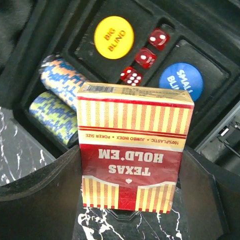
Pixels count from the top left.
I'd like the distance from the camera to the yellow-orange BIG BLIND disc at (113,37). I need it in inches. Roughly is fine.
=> 10
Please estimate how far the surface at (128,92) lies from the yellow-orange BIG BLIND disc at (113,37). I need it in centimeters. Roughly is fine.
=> 16
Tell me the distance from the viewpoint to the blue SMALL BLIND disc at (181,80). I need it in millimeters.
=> 239
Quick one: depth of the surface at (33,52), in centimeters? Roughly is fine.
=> 25
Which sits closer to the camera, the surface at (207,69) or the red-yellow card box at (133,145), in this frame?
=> red-yellow card box at (133,145)
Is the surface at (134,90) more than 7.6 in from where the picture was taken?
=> No
